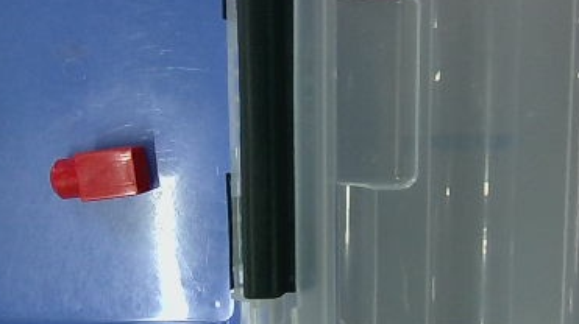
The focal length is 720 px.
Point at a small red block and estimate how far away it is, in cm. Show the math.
Pixel: (105, 173)
Opposite edges: (50, 181), (151, 168)
Apparent span = √((151 − 50)² + (181 − 168)²) = 102 px
True span ≈ 6.3 cm
Distance = focal length × true span / apparent span = 720 × 6.3 / 102 = 44.5 cm
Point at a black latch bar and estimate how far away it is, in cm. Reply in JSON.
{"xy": [262, 86], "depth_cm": 30.9}
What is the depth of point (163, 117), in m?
0.483
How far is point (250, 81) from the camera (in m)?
0.308
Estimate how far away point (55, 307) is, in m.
0.499
